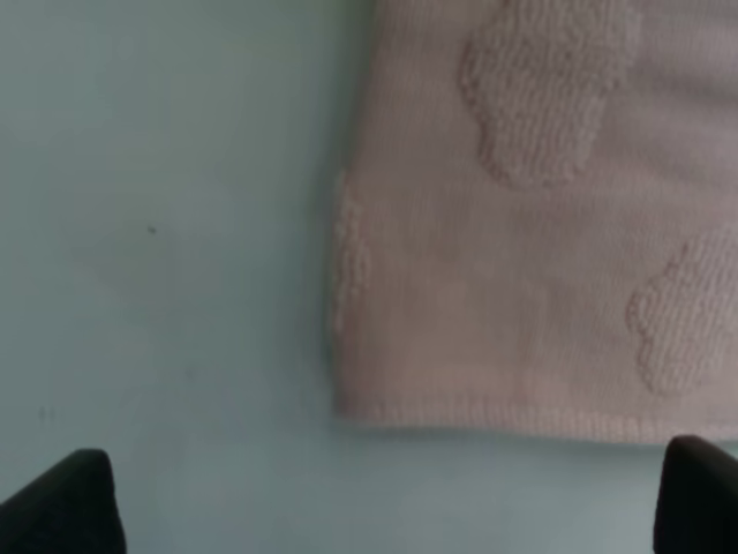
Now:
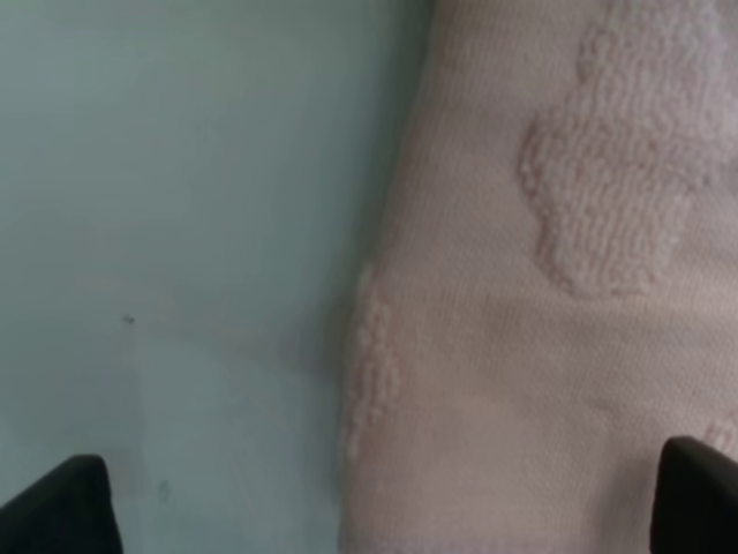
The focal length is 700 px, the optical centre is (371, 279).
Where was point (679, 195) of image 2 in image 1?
[594, 97]
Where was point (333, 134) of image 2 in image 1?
[305, 62]
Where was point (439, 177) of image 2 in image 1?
[394, 92]
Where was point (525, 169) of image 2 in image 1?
[464, 81]
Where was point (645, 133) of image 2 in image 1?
[561, 45]
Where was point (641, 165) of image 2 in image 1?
[560, 73]
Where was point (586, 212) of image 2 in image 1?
[517, 116]
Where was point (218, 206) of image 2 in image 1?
[213, 128]
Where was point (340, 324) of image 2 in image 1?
[322, 225]
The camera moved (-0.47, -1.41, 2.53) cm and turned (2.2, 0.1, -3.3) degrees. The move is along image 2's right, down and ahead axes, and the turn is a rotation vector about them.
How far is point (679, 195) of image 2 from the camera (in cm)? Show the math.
Match in image 1: (594, 97)
Lens distortion: small
With the camera's turn undone = (594, 97) rotated by (-2.2, -0.1, 3.3) degrees = (600, 138)
Parallax in x = 600 − 679 = -79 px
Pixels from centre = 600 − 371 = 229 px
Depth = (focal length × move right − pixels from centre × move ahead) ÷ parallax = (700 × (-0.47) − 229 × 2.53) ÷ (-79) = (-329 − 579.37) ÷ (-79) = -908.37 ÷ (-79) = 11.5 cm
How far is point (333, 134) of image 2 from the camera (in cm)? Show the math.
Match in image 1: (305, 62)
Lens distortion: small
With the camera's turn undone = (305, 62) rotated by (-2.2, -0.1, 3.3) degrees = (316, 88)
Parallax in y = 88 − 134 = -46 px
Pixels from centre = 88 − 279 = -191 px
Depth = (focal length × move down − pixels from centre × move ahead) ÷ parallax = (700 × (-1.41) − (-191) × 2.53) ÷ (-46) = (-987 − (-483.23)) ÷ (-46) = -503.77 ÷ (-46) = 11.0 cm
